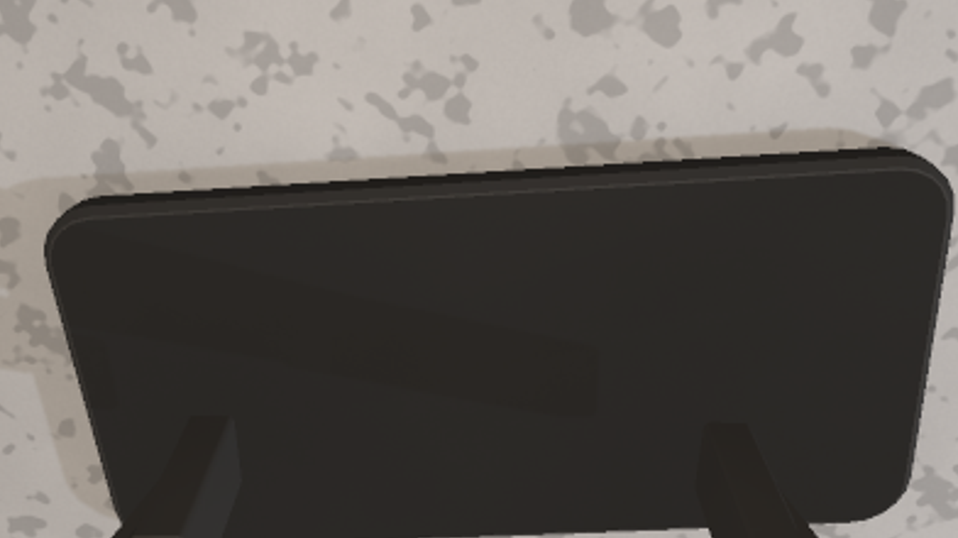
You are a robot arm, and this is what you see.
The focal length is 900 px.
Tool tip up/down in camera frame to the phone:
Up.
the phone distance to camera:
16 centimeters.
